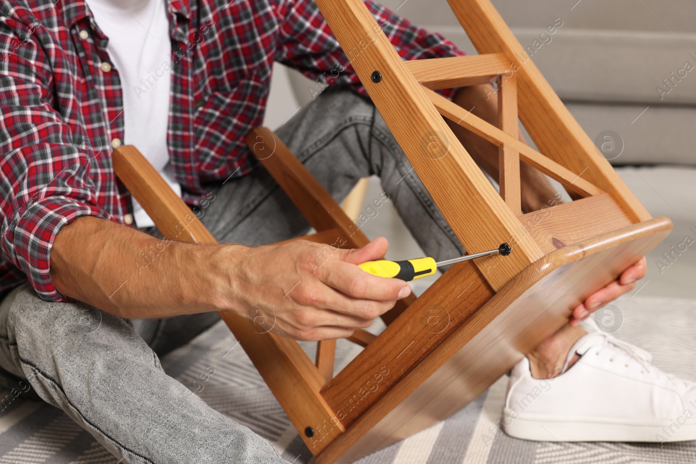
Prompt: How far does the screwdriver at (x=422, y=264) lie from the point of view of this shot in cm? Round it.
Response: 90 centimetres.

